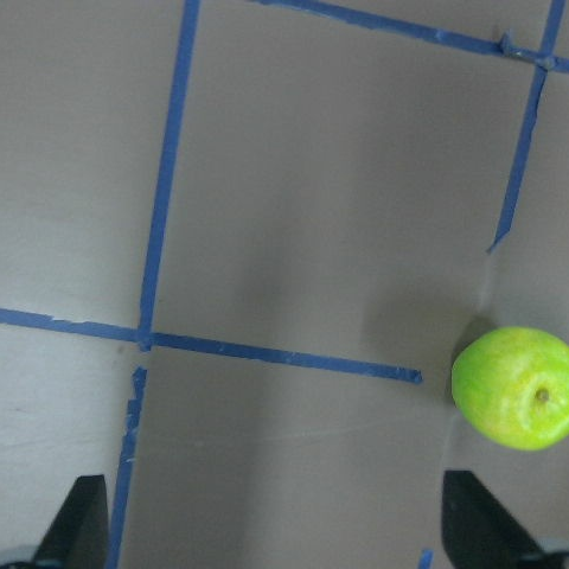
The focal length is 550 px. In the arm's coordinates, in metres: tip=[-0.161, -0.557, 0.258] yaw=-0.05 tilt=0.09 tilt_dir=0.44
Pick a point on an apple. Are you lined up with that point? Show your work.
Apple: at (522, 384)
Spot straight below the gripper: (222, 345)
Gap right in the picture ≈ 0.186 m
Gap up in the picture ≈ -0.021 m
Picture right, in the arm's axes = (cos(yaw), sin(yaw)) = (cos(-0.05), sin(-0.05)) = (0.999, -0.050)
Picture up, in the arm's axes = (-sin(yaw), cos(yaw)) = (0.050, 0.999)
Move = gap right × picture right + gap up × picture up = 0.186 × (0.999, -0.050) + (-0.021) × (0.050, 0.999) = (0.185, -0.030) m
Goal = tip + move = (-0.161, -0.557) + (0.185, -0.030) = (0.024, -0.587) m
Length of the move = √(0.185² + (-0.030)²) = 0.187 m
Lined up (within 0.02 m)? 0.187 ≥ 0.02, so no
